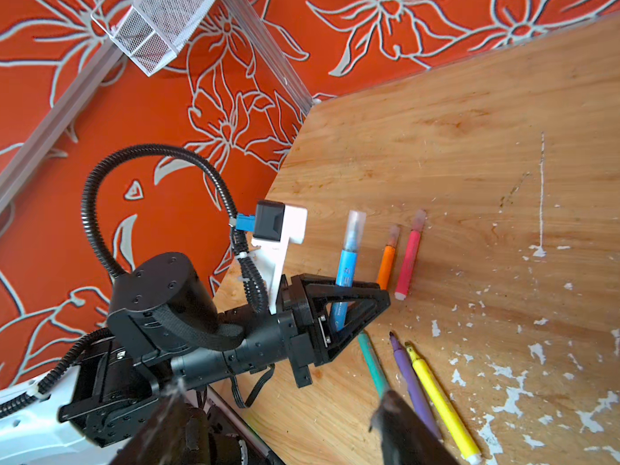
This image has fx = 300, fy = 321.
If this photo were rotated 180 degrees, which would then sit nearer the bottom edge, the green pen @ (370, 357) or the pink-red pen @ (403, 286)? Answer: the pink-red pen
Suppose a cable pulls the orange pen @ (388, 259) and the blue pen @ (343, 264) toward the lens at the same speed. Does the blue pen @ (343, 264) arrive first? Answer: yes
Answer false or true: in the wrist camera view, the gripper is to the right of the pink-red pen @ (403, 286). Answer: false
